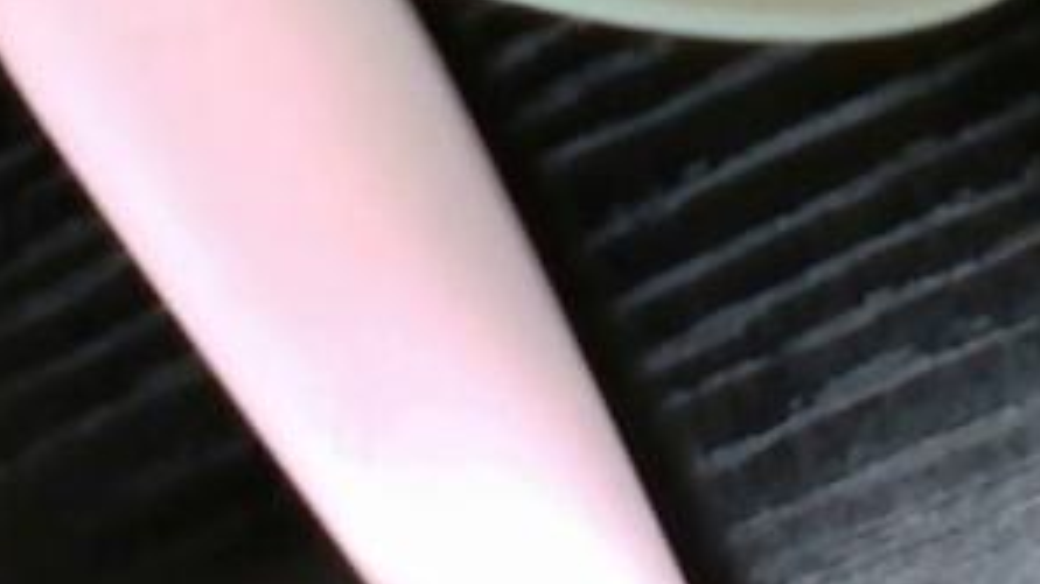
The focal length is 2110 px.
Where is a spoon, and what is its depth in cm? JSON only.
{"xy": [236, 85], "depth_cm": 12.0}
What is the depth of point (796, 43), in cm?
12.6
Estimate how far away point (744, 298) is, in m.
0.131
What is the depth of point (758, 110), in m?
0.127
